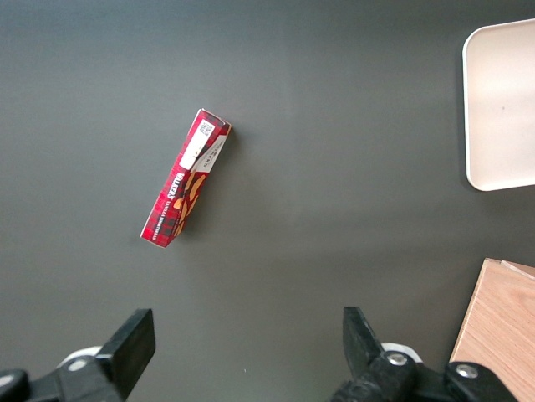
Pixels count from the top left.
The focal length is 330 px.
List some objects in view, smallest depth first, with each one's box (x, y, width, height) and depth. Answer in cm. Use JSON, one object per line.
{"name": "red Walkers cookie box", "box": [140, 109, 92, 138], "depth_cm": 45.0}
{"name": "white plastic tray", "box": [463, 19, 72, 172], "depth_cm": 53.2}

